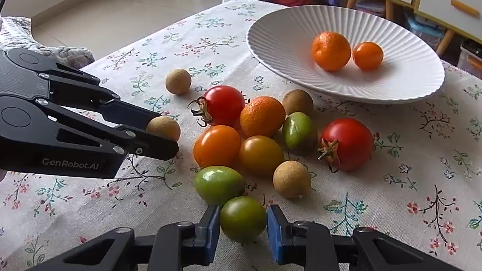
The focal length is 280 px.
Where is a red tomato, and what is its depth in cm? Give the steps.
Pixel: (346, 142)
Edge pixels: (346, 118), (346, 170)
Apparent size = 170 - 118 = 52 px
Physical size ≈ 3.7 cm
Distance from the camera = focal length × physical size / apparent size = 280 × 3.7 / 52 = 19.9 cm
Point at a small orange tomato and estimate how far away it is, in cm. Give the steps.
Pixel: (217, 146)
Edge pixels: (193, 147), (240, 145)
Apparent size = √((240 - 193)² + (147 - 145)²) = 47 px
Physical size ≈ 3.3 cm
Distance from the camera = focal length × physical size / apparent size = 280 × 3.3 / 47 = 19.7 cm
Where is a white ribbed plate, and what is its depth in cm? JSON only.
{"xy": [410, 74], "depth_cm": 24.2}
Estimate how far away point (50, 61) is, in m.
0.174
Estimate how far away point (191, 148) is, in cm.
22.3
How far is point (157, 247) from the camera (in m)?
0.079
